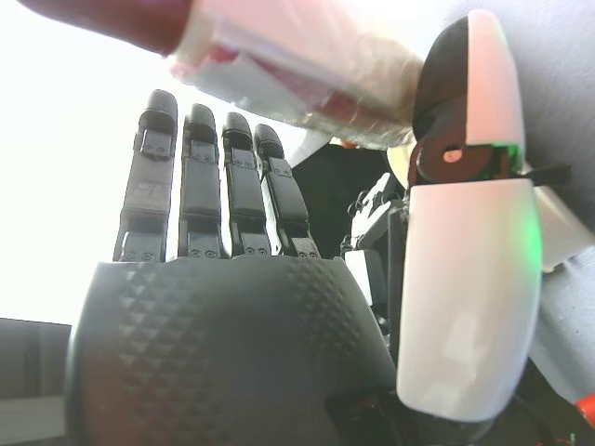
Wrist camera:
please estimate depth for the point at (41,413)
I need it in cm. Approximately 157.4 cm.
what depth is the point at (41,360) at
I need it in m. 1.747 m or so.
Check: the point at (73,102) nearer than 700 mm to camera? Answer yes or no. Yes.
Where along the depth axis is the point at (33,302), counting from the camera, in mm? Estimated at 580 mm.
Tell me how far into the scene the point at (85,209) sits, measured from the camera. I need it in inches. The point at (85,209) sits about 20.1 in away.
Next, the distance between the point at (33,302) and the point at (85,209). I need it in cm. ~25.7 cm
